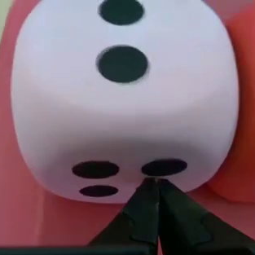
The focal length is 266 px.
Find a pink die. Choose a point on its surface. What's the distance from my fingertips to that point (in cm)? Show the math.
Where the fingertips would meet: pixel (159, 191), depth ≈ 10.9 cm
Pink die: pixel (118, 90), depth ≈ 8.0 cm
Ahead = object depth − fingertip depth = 8.0 − 10.9 = -2.9 cm
Right of the fingertips ≈ -1.5 cm
Down from the fingertips ≈ -3.5 cm
Total distance = √(ahead² + right² + down²) = √((-2.9)² + (-1.5)² + (-3.5)²) = 4.8 cm
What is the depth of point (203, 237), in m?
0.062
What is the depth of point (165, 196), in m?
0.087
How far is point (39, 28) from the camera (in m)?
0.085
